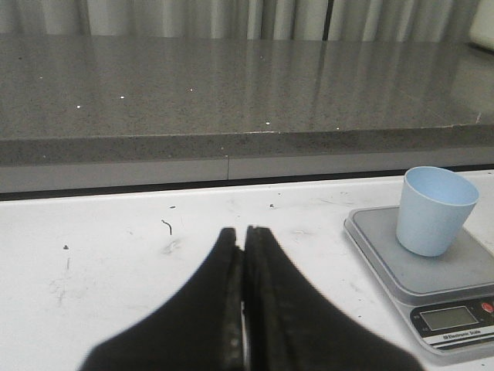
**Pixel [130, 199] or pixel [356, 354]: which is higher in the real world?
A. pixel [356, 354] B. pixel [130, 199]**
A. pixel [356, 354]

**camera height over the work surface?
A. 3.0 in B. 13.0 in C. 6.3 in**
B. 13.0 in

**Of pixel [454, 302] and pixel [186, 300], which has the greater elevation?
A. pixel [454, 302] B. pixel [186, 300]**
B. pixel [186, 300]

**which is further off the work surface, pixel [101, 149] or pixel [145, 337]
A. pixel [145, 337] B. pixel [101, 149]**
A. pixel [145, 337]

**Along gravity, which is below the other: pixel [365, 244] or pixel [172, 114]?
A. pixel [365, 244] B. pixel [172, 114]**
A. pixel [365, 244]

